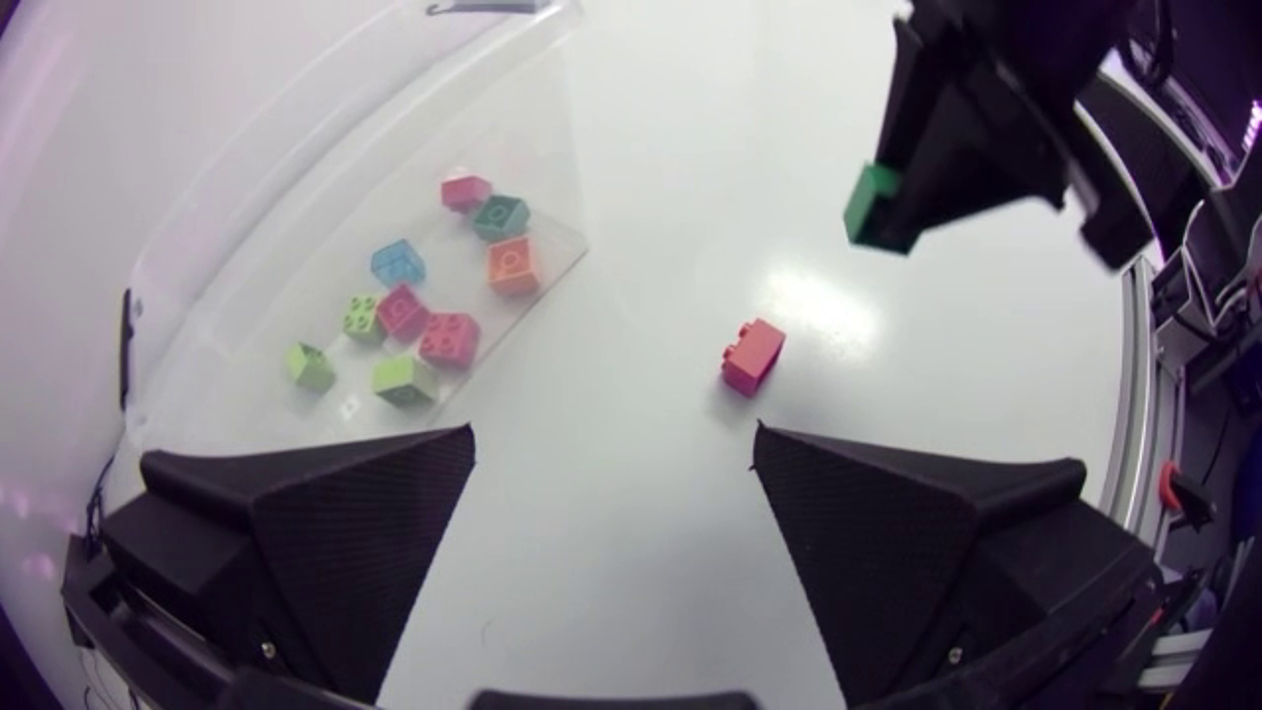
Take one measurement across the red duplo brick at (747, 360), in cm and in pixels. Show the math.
Actual size ≈ 4.1 cm
Opposite edges: (730, 387), (771, 324)
Size in pixels = √((771 − 730)² + (387 − 324)²) = 75 px
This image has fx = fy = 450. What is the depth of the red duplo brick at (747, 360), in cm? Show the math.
Distance from the camera = focal length × actual size / size in pixels = 450 × 4.1 / 75 = 24.6 cm
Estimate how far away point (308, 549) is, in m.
0.045
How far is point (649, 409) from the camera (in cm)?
25.3
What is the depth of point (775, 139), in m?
0.340
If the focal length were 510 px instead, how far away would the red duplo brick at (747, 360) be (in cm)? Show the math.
Distance from the camera = focal length × actual size / size in pixels = 510 × 4.1 / 75 = 27.9 cm
